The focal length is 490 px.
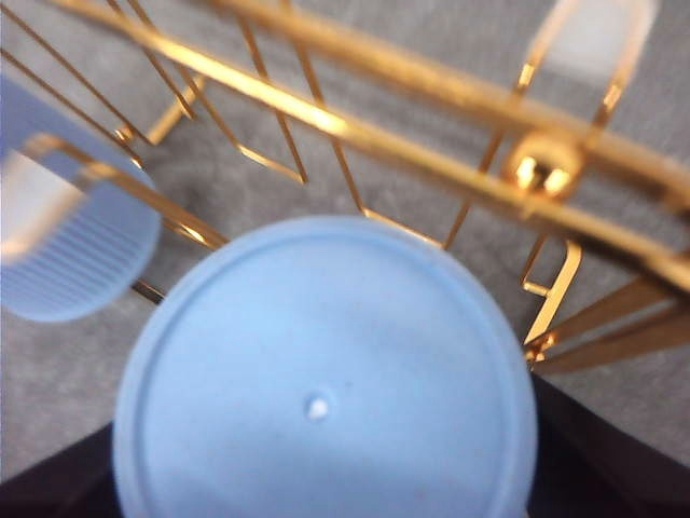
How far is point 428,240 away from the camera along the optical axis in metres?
0.233

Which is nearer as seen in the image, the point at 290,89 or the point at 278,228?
the point at 278,228

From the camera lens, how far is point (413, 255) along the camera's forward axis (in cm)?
7.7

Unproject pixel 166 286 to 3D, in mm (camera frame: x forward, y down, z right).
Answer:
(250, 15, -96)

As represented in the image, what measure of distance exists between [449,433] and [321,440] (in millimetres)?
18

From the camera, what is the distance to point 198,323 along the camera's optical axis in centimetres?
7.4

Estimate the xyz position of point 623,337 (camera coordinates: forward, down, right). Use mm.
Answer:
(101, 16, 56)

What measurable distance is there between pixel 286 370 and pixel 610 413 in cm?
18.2

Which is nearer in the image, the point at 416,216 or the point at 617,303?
the point at 617,303

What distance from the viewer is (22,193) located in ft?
0.343

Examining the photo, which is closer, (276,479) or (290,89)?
(276,479)

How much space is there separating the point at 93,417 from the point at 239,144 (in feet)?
0.509

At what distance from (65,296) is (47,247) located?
0.030m

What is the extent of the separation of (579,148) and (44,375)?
0.270m

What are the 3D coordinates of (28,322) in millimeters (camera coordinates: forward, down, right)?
(257, 34, -171)

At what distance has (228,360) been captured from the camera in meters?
0.072

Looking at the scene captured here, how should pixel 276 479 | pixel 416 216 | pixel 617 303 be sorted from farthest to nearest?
pixel 416 216 > pixel 617 303 > pixel 276 479

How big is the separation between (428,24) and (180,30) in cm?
15.0

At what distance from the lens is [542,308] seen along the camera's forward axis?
0.215 m

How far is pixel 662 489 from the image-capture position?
6.4 cm

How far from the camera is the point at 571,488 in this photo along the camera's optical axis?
0.071 meters

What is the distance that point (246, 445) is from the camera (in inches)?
2.73

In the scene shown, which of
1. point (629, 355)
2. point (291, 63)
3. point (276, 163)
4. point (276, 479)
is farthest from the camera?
point (291, 63)
